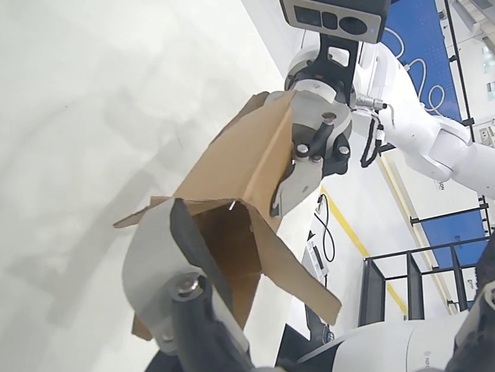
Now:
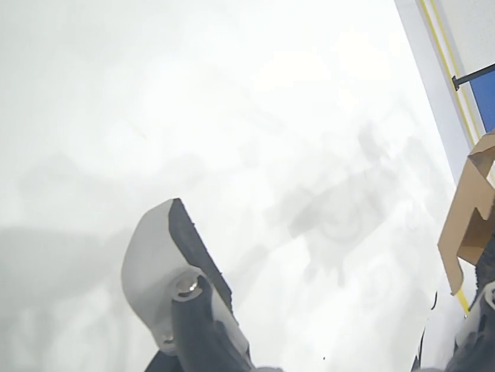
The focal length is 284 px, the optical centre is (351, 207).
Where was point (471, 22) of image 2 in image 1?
out of view
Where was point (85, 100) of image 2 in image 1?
out of view
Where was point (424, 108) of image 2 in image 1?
[263, 58]
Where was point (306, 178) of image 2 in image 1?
[75, 156]
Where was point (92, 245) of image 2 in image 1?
out of view
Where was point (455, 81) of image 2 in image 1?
hidden
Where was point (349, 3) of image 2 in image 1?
out of view
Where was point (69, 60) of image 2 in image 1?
out of view
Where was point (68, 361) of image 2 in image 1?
out of view
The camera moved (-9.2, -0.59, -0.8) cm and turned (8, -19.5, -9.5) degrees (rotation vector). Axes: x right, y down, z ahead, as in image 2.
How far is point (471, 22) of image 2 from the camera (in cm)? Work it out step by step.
In image 1: out of view, so can't triangulate
Depth by eye ≈ 252.7 cm
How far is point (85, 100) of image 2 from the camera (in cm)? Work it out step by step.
In image 1: out of view, so can't triangulate
Depth by eye ≈ 16.8 cm
